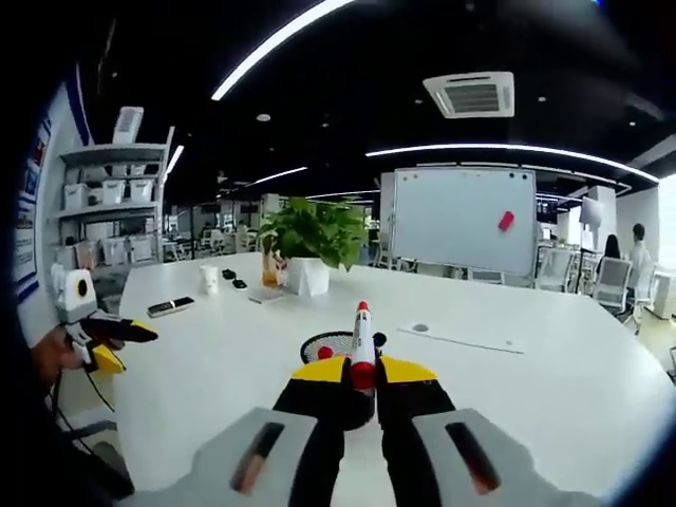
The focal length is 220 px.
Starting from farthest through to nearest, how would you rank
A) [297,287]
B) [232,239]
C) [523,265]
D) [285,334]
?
[232,239] → [523,265] → [297,287] → [285,334]

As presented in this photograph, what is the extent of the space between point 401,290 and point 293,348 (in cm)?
50.5

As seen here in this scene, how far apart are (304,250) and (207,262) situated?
1.092m

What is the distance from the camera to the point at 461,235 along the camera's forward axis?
1.178 m

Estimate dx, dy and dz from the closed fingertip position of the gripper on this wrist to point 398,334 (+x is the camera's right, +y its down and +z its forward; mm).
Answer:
(88, 112, 337)

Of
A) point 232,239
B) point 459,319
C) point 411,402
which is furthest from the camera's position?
point 232,239

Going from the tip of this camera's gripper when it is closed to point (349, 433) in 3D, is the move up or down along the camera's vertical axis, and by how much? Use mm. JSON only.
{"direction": "down", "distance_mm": 149}

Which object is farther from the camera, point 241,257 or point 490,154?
point 490,154

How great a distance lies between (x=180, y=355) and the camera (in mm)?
297

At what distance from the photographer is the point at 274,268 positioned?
2.704ft

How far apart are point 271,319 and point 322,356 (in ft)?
1.269

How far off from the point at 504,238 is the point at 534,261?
0.230 m

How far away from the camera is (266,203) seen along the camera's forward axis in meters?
5.171

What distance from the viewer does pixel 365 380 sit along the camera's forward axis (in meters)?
0.098

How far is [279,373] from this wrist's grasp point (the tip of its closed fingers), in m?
0.261

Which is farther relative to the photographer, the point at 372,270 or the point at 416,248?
the point at 416,248

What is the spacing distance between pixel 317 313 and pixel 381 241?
13.116 ft

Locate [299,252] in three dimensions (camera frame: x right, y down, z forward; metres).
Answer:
(-0.167, -0.018, 0.669)

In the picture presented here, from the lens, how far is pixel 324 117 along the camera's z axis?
2.824m

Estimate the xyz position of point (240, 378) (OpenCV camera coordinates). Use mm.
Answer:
(-180, 190, 281)

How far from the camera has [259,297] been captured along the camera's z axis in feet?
2.200

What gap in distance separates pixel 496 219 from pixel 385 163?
425.2 cm

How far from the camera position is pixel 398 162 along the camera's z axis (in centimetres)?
461.4

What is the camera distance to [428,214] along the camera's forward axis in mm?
1283

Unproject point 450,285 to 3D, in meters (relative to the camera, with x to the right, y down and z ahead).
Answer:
(0.404, 0.113, 0.863)

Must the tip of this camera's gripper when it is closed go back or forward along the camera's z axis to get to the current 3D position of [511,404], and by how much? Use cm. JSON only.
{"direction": "forward", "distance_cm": 7.7}

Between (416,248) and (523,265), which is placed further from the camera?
(416,248)
